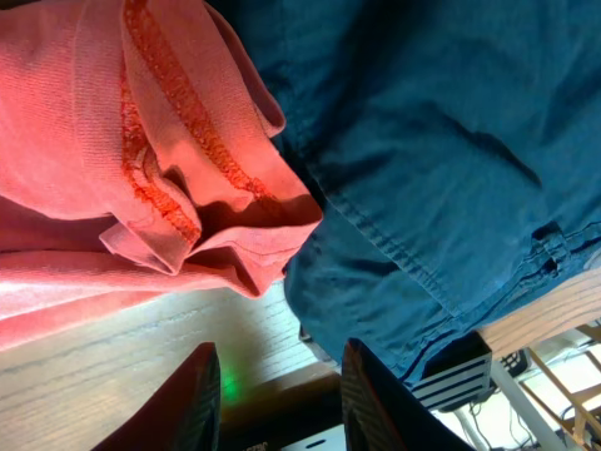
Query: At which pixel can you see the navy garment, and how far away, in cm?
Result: <482, 149>, 15 cm
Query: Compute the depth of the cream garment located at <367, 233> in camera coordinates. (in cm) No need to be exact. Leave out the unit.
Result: can't see any cream garment
